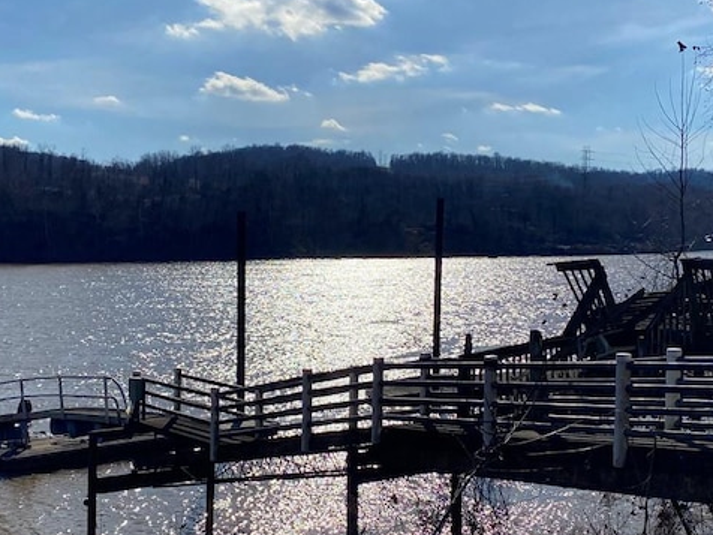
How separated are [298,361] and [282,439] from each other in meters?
38.3

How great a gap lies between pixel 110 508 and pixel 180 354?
104 ft

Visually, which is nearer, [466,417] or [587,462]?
[587,462]

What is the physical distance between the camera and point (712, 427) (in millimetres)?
9209

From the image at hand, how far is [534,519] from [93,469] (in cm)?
1061

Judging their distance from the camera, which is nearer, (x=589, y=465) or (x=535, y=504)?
(x=589, y=465)

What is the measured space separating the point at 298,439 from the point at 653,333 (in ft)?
24.2

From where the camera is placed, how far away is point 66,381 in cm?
4361

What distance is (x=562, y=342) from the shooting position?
1719 cm

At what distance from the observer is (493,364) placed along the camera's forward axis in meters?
10.4

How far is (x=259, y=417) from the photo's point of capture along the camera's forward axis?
13.7 metres

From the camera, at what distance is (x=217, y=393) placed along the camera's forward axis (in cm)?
1455

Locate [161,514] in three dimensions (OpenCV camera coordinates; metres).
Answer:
(-5.07, 6.41, 22.15)

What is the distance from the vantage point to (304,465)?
24.4 metres

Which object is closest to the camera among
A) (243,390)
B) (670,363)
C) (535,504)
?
(670,363)

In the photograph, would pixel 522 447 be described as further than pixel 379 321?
No

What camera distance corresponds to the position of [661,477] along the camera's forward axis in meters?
9.34

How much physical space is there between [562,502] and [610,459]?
44.5ft

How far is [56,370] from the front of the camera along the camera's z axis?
154 feet

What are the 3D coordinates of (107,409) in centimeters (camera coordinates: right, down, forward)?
(-689, 394, 2366)

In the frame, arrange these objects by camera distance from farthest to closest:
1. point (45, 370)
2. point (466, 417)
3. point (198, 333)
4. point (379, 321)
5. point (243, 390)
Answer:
point (379, 321) → point (198, 333) → point (45, 370) → point (243, 390) → point (466, 417)

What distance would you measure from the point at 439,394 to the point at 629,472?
478cm

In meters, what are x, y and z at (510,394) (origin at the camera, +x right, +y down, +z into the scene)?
(2.55, 2.13, 14.46)
